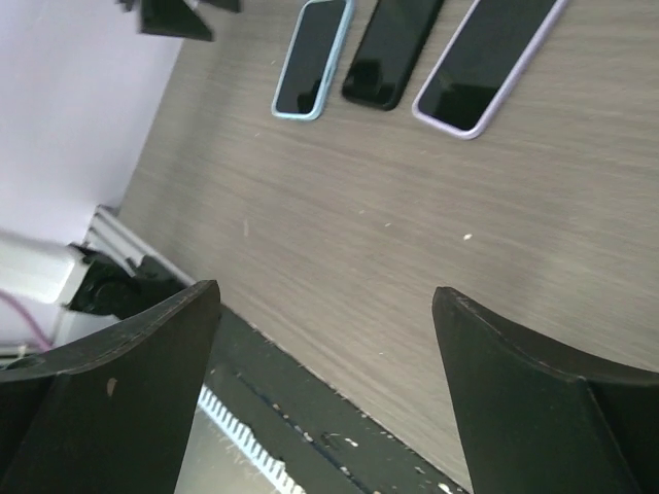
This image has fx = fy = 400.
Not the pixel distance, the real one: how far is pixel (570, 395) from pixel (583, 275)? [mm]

About 280 mm.

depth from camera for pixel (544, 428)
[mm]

About 72 mm.

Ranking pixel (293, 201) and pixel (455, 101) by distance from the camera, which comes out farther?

Pixel (293, 201).

